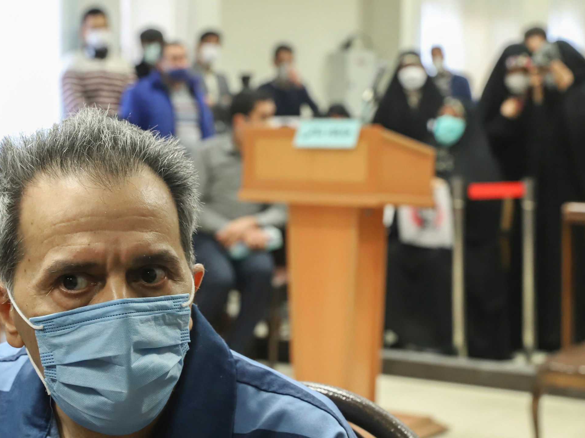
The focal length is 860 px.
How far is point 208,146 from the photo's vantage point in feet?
15.8

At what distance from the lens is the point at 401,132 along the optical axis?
17.4ft

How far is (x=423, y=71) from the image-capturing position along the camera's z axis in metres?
5.32

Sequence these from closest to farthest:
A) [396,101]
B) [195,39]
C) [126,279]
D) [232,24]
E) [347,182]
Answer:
[126,279] < [347,182] < [396,101] < [195,39] < [232,24]

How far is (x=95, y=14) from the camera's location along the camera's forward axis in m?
6.32

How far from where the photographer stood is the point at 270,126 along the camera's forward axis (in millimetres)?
3216

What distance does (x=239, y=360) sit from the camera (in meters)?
1.15

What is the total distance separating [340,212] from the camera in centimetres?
313

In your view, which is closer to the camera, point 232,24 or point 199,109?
point 199,109

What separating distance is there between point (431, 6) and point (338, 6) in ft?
6.65

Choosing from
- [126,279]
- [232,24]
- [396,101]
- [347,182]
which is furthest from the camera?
[232,24]

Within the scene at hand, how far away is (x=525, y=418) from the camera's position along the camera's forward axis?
13.6ft

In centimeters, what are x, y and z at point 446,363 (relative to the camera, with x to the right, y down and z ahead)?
(87, 82, 488)

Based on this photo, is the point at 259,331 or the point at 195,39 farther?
the point at 195,39

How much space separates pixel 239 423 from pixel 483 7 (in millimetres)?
10525

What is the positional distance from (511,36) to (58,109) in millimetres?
5463

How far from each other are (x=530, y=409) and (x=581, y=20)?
8.62 metres

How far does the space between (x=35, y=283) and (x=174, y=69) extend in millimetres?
4414

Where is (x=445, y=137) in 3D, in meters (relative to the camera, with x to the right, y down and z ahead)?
(0.94, -0.50, 5.30)

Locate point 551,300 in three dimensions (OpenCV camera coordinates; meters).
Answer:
(1.64, 0.51, 5.48)

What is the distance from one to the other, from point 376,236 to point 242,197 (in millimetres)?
534

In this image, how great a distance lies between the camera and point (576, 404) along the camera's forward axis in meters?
4.50

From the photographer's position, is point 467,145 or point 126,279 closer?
point 126,279
